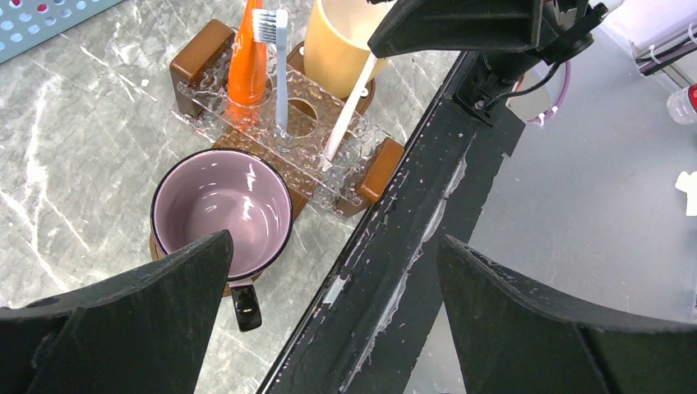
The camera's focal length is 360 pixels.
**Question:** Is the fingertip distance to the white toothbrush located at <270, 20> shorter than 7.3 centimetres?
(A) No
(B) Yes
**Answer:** (A) No

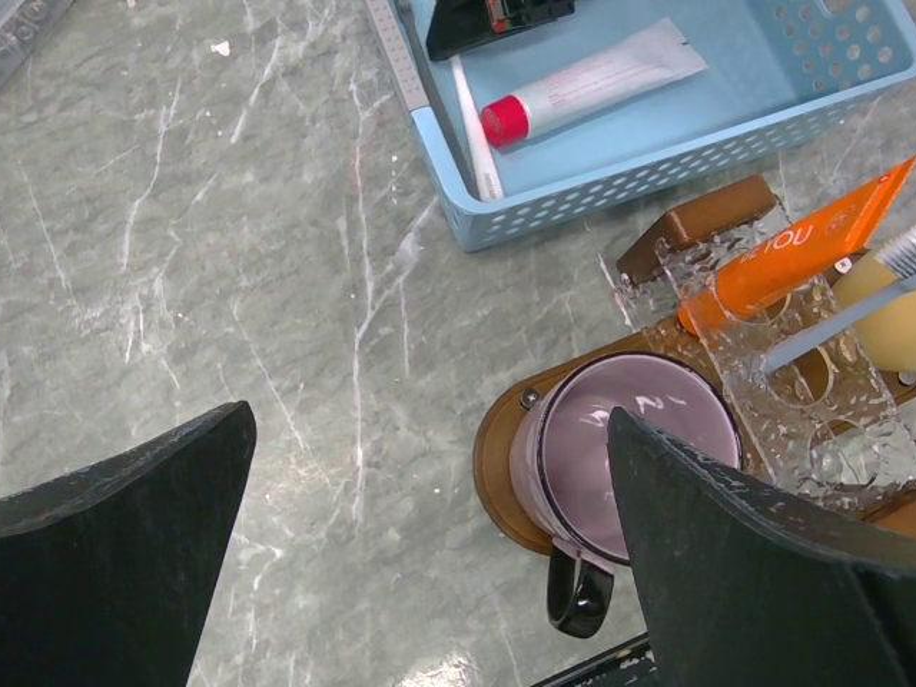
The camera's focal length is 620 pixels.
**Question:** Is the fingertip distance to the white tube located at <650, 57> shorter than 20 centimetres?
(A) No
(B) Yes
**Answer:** (A) No

